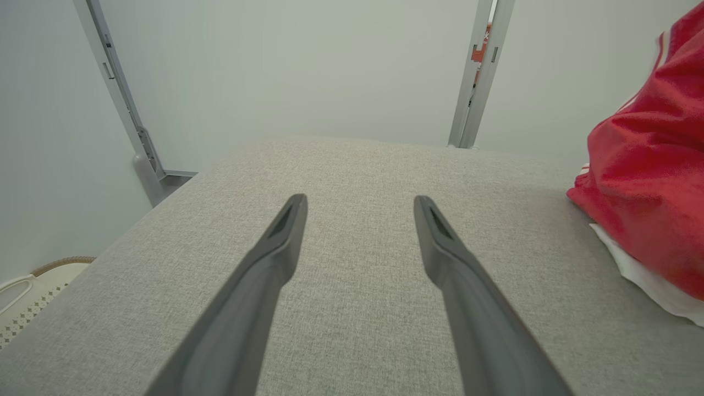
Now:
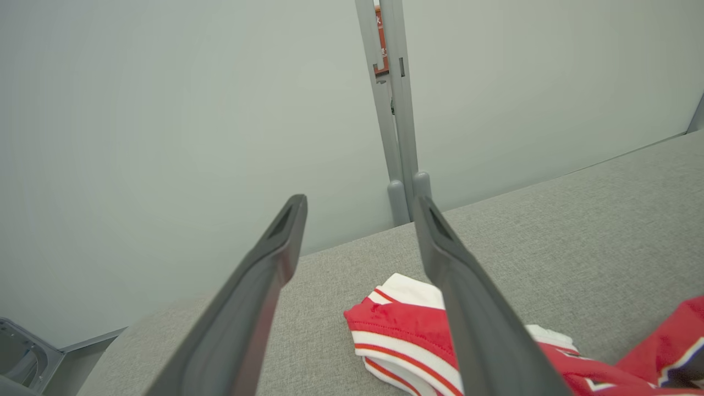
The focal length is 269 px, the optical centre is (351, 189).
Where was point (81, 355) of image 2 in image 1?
[171, 183]
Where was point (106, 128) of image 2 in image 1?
[277, 23]
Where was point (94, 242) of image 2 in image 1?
[226, 101]
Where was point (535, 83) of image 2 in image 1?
[597, 108]
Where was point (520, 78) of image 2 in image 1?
[586, 99]
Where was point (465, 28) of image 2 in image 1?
[555, 41]
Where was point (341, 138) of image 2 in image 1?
[426, 93]
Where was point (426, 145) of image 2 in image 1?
[488, 125]
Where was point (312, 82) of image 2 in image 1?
[424, 41]
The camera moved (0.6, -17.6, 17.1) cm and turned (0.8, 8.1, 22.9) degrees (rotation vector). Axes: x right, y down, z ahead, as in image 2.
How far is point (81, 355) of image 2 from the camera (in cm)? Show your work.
In image 1: (171, 183)
Lens distortion: too large to triangulate
Depth ≈ 67.2 cm
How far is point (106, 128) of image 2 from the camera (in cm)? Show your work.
In image 1: (277, 23)
Lens distortion: too large to triangulate
Depth ≈ 45.0 cm
